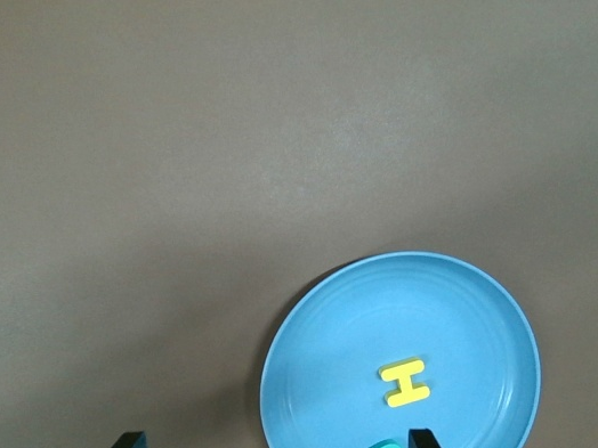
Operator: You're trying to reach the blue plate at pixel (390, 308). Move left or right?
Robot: right
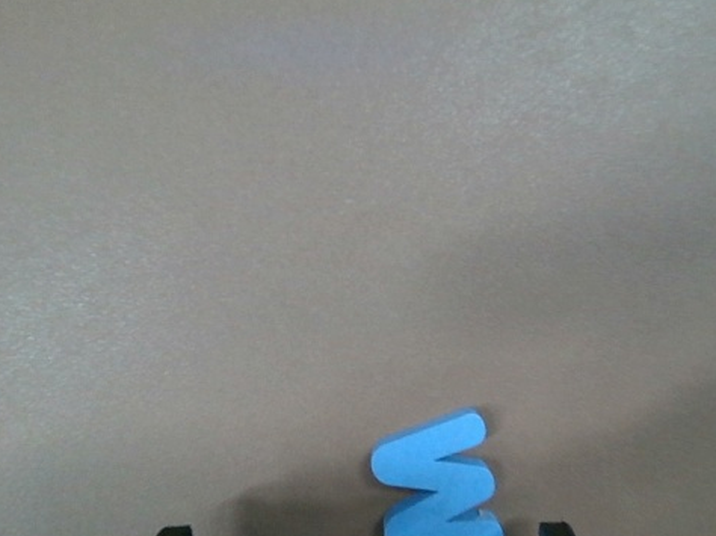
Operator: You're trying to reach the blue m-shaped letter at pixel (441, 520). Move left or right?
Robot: right
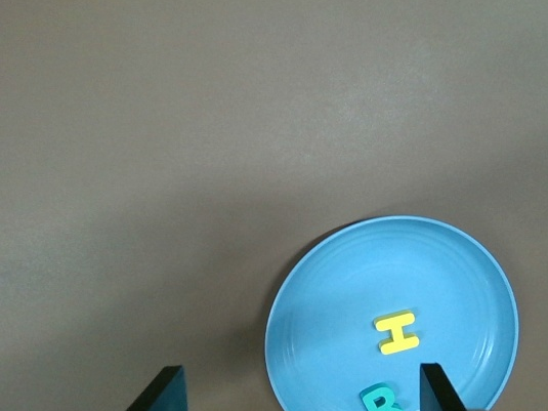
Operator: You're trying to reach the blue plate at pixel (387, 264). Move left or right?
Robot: right
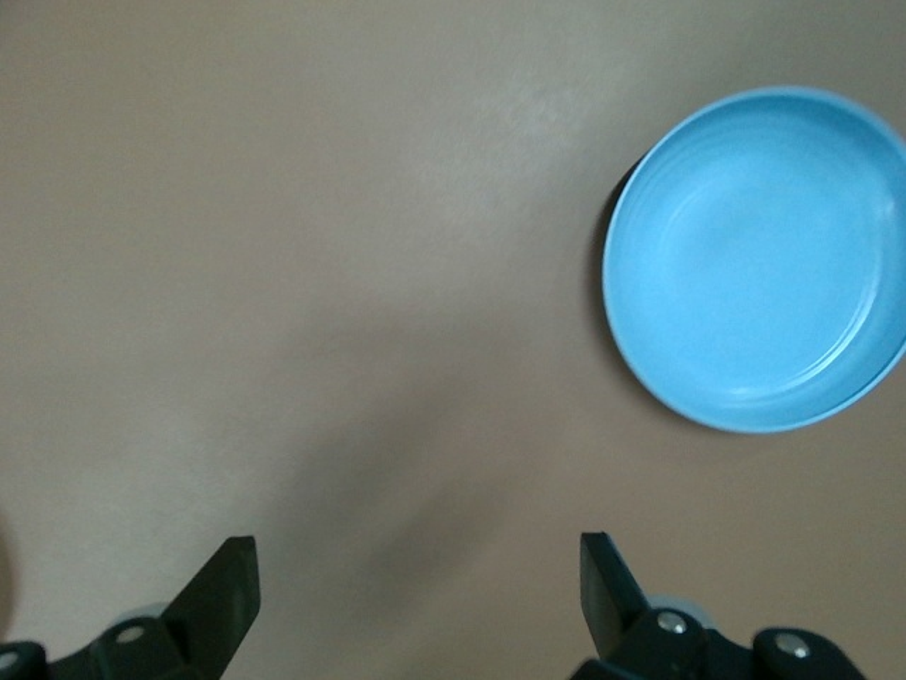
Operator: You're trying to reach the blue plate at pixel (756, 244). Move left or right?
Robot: right
